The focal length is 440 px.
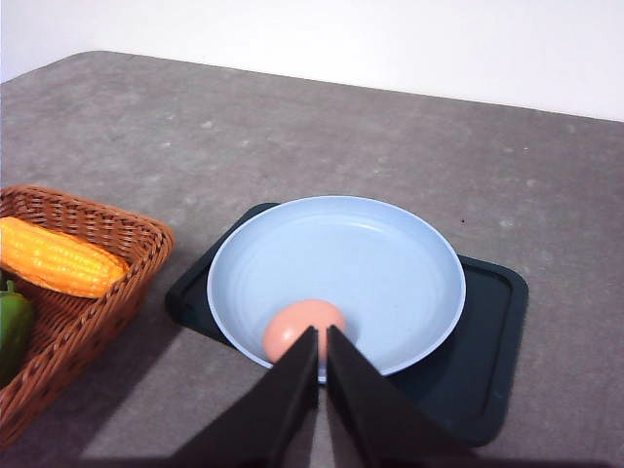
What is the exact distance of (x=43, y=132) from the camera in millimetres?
614

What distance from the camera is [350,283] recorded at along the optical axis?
0.37m

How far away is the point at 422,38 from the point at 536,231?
347 millimetres

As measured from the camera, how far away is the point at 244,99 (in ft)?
2.23

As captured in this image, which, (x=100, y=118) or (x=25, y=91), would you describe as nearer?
(x=100, y=118)

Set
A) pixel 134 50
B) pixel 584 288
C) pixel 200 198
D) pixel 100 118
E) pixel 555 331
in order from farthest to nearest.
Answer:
pixel 134 50 → pixel 100 118 → pixel 200 198 → pixel 584 288 → pixel 555 331

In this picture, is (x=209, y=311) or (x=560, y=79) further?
(x=560, y=79)

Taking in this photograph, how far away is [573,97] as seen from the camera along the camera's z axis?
59.5cm

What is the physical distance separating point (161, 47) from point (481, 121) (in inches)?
23.17

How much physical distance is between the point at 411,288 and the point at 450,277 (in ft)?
0.10

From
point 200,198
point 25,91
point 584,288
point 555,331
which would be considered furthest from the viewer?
point 25,91

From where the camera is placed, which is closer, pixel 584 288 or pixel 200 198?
pixel 584 288

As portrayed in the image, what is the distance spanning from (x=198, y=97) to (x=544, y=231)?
0.53m

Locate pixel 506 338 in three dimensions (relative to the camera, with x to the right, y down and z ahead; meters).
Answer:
(0.136, 0.077, 0.324)

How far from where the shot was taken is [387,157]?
537mm

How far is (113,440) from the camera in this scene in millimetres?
281

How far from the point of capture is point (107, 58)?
84.5 cm

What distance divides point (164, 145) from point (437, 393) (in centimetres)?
45.3

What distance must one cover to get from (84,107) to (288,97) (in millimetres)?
309

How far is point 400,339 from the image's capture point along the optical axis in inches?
12.66

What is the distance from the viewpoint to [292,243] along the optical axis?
0.40 m

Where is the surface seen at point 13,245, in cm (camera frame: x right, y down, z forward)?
(-24.2, 1.0, 34.9)

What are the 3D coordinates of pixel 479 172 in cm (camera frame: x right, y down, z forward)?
(18.2, -7.0, 50.7)
